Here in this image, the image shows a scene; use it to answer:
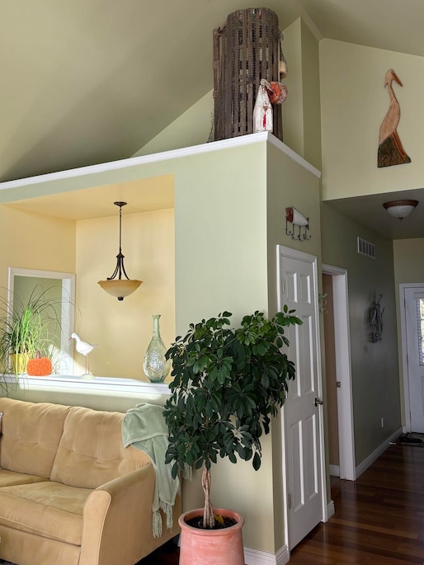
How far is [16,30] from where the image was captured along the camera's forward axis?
3.35 meters

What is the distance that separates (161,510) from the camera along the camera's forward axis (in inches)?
128

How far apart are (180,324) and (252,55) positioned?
76.4 inches

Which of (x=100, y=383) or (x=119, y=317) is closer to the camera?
(x=100, y=383)

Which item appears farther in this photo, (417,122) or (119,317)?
(119,317)

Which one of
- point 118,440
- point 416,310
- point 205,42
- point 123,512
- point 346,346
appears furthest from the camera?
point 416,310

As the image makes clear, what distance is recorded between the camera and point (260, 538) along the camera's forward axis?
3224mm

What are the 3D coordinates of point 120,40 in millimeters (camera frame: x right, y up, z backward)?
(-654, 1735, -3756)

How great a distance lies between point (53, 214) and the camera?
509 centimetres

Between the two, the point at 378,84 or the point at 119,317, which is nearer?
the point at 378,84

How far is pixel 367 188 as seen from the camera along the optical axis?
14.5ft

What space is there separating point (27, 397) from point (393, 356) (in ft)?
14.9

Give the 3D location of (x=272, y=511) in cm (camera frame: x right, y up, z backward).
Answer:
(35, -134, -319)

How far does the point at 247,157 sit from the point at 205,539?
2.20 m

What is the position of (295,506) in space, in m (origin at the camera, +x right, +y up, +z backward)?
(0.54, -1.45, -3.54)

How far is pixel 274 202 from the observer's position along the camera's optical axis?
344 cm

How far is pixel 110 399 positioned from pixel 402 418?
458 centimetres

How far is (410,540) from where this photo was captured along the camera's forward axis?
3659mm

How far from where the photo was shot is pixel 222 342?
2.90 metres

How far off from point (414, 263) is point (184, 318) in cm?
443

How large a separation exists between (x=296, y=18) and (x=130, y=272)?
8.85 feet

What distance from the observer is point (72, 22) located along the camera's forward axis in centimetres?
344

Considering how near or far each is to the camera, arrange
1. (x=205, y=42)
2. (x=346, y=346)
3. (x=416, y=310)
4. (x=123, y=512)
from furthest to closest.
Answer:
(x=416, y=310) > (x=346, y=346) > (x=205, y=42) > (x=123, y=512)
